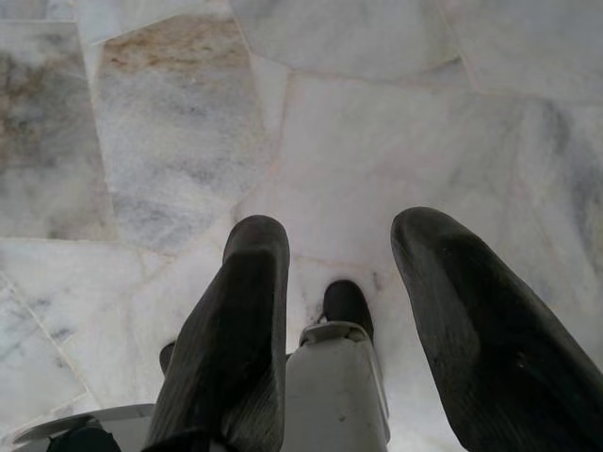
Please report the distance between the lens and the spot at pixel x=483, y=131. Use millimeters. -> Looks like 620 mm.
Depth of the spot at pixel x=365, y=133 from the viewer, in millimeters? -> It's about 641 mm away.
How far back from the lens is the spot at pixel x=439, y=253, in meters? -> Looks like 0.076 m.
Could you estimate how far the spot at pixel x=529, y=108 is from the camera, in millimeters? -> Its depth is about 613 mm.
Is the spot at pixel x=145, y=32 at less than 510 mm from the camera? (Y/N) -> N.
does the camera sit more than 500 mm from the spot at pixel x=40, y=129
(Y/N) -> Y.
